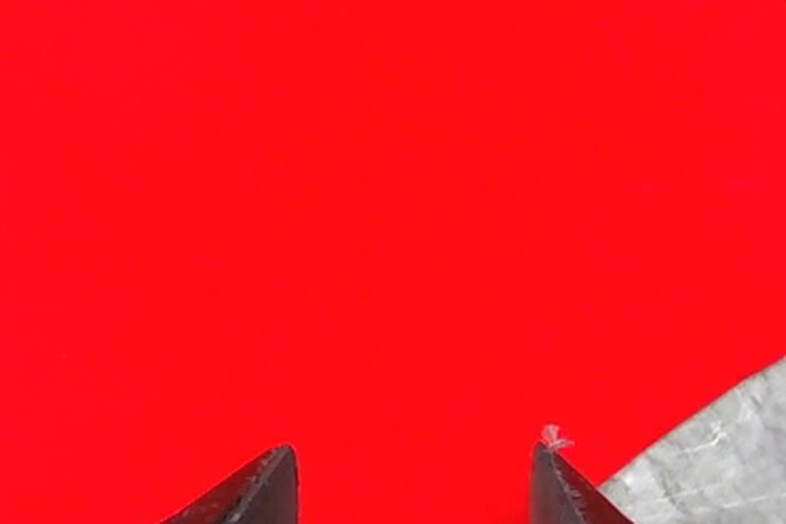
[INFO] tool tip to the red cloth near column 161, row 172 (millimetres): 131
